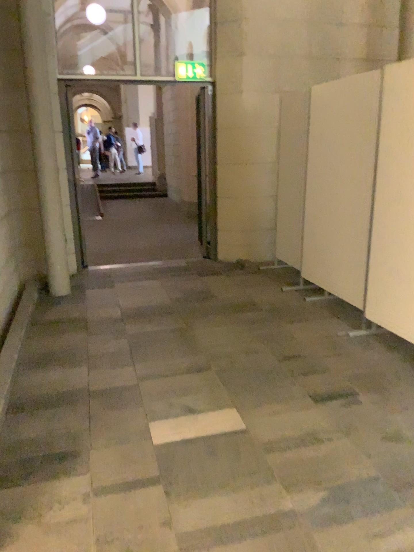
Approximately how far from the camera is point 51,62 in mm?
4254

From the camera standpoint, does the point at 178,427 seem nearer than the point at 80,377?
Yes

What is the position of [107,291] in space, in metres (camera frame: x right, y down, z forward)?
(-1.02, 0.22, 4.75)

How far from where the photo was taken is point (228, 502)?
6.30 feet

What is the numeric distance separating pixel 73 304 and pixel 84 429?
83.3 inches

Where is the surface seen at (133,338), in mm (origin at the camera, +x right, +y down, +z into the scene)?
(-566, 536, 3592)

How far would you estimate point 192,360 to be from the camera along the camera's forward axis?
3213 millimetres

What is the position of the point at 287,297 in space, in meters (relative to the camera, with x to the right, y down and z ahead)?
(0.78, 0.27, 4.45)

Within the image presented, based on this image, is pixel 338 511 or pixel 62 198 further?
pixel 62 198

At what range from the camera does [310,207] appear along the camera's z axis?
14.5 ft

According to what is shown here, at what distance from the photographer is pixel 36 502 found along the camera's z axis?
195 cm

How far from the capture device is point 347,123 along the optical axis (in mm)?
3691

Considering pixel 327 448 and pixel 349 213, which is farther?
pixel 349 213

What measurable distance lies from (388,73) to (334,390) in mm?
2093

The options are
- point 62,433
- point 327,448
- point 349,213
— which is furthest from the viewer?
point 349,213

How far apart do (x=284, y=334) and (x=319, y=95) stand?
213 cm

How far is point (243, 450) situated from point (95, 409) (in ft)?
2.97

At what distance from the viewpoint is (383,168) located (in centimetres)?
319

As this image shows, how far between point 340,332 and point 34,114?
353cm

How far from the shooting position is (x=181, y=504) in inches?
75.5

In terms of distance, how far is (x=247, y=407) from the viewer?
2621 millimetres

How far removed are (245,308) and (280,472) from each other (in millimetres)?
2175

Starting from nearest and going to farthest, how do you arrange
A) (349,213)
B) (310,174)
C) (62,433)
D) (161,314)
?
(62,433) < (349,213) < (161,314) < (310,174)
